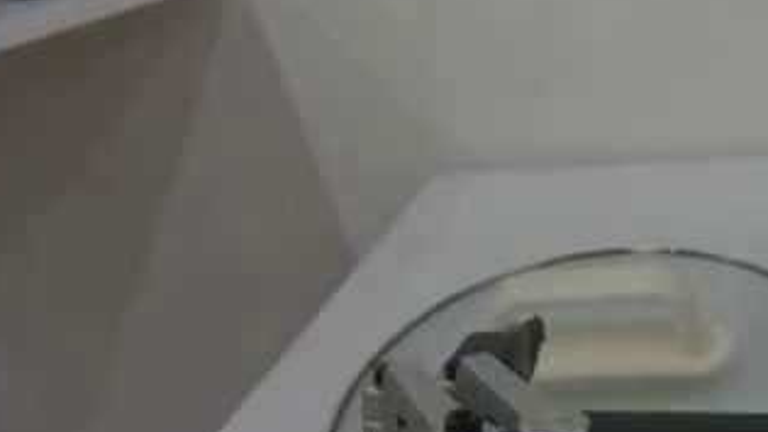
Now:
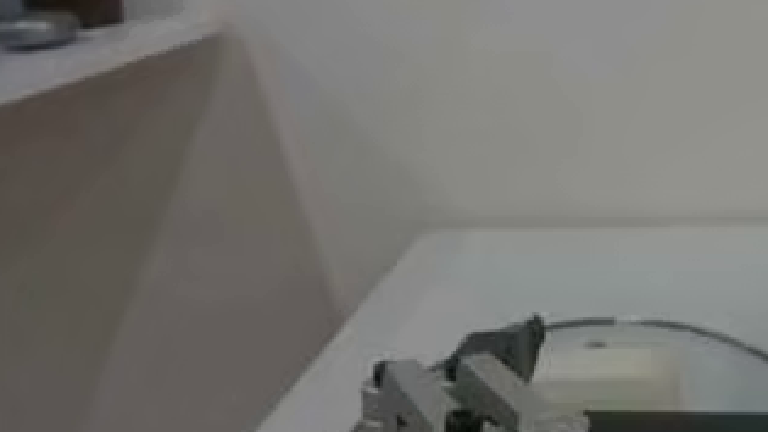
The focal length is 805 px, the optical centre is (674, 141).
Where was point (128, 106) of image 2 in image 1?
[135, 58]
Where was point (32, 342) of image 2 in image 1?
[57, 298]
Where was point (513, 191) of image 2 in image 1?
[523, 131]
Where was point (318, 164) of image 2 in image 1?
[327, 111]
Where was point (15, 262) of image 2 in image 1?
[35, 218]
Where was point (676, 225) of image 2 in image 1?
[689, 160]
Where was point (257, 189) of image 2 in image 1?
[268, 137]
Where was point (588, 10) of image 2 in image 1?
out of view
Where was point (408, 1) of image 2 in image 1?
out of view
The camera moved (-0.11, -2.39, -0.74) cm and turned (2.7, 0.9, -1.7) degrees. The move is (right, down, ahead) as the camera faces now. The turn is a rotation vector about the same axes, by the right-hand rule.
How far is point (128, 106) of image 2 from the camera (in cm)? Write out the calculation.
Same point in image 1: (135, 58)
Lens distortion: small
With the camera's turn undone = (135, 58) rotated by (-2.7, -0.9, 1.7) degrees = (121, 79)
Disparity in y = 79 - 106 = -27 px
Pixels from centre = 79 - 141 = -62 px
Depth = (focal length · move down - pixels from centre · move ahead) / disparity = (805 · (-2.39) - (-62) · (-0.74)) / (-27) = (-1923.95 - 45.88) / (-27) = -1969.83 / (-27) = 73.0 cm
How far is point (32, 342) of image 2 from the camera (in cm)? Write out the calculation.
Same point in image 1: (57, 298)
Lens distortion: too large to triangulate
Depth by eye ≈ 83.0 cm
